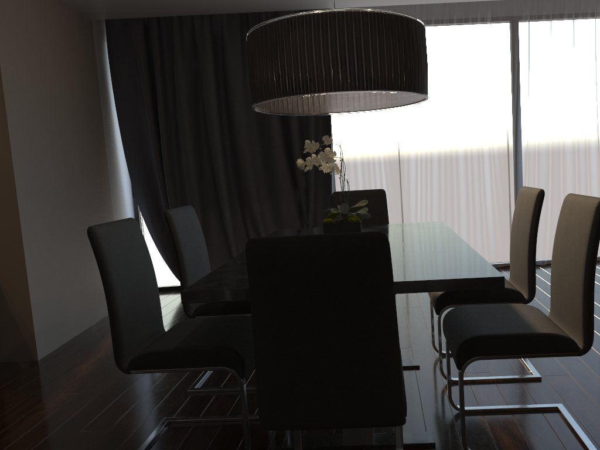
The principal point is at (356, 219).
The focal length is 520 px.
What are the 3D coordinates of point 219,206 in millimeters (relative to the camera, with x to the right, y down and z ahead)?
(-1285, -125, 4826)

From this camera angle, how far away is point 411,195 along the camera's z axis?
5.15 meters

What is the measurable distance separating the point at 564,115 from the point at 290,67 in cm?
398

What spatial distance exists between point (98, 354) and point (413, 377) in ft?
6.92

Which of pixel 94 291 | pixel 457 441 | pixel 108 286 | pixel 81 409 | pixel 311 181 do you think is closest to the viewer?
pixel 108 286

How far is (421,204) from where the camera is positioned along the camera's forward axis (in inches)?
204

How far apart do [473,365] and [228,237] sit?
2713mm

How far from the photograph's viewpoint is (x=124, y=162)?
4897mm

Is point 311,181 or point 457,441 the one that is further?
point 311,181

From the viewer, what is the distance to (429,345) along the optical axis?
10.5 ft

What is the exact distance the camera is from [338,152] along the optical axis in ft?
16.6

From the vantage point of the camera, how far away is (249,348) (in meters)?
2.04

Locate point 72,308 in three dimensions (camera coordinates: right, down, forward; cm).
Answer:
(-209, 65, 379)

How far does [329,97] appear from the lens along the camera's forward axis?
214 cm

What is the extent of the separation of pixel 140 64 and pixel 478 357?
4.13m

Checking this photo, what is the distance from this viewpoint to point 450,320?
7.15ft

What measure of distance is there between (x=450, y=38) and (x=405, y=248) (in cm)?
344

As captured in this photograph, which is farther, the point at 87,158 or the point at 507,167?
the point at 507,167

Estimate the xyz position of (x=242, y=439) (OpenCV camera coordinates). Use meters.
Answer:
(-0.49, 0.94, 2.20)

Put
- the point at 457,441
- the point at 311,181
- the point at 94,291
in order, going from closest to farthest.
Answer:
the point at 457,441 → the point at 94,291 → the point at 311,181

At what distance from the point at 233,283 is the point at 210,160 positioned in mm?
3308

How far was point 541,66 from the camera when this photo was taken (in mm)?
5101
